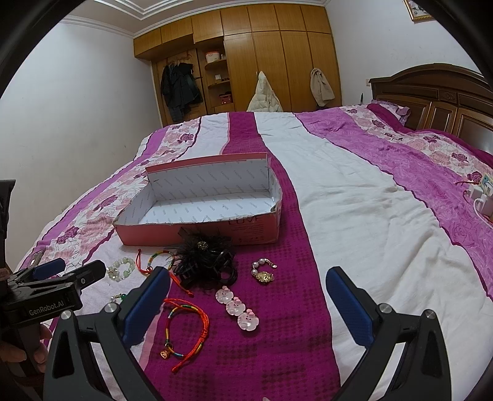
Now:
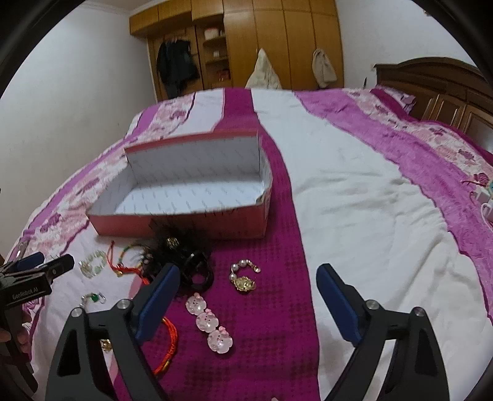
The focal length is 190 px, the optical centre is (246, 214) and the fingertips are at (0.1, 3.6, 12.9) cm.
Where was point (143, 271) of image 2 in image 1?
[173, 272]
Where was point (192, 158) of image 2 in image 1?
[209, 177]
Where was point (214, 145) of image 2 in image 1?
[229, 166]
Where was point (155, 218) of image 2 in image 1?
[184, 226]
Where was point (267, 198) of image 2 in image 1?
[279, 209]
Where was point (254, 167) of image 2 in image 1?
[264, 185]
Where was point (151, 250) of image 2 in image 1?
[182, 253]
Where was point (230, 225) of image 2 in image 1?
[249, 231]
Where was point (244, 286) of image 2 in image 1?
[264, 278]
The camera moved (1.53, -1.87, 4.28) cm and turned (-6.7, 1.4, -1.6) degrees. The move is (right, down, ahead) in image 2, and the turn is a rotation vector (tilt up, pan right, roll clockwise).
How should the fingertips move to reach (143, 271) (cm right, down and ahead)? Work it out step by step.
Match in image 1: (173, 272)
Lens distortion: too large to triangulate
Depth by eye ≈ 16.1 cm
Right of the camera ≈ -10.2 cm
Down from the camera ≈ 5.6 cm
From the fingertips = (right, down, depth) − fingertips = (-10.2, 5.6, 16.1) − (0.1, 3.6, 12.9) = (-10.3, 2.0, 3.2) cm
Is that point where the fingertips would close? no
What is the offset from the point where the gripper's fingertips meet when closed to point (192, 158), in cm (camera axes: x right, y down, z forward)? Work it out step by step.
Match in image 1: (209, 177)
Lens distortion: too large to triangulate
Depth by eye ≈ 32.3 cm
Right of the camera ≈ -9.9 cm
Down from the camera ≈ -10.2 cm
From the fingertips = (right, down, depth) − fingertips = (-9.9, -10.2, 32.3) − (0.1, 3.6, 12.9) = (-10.0, -13.8, 19.4) cm
Is that point where the fingertips would close? no
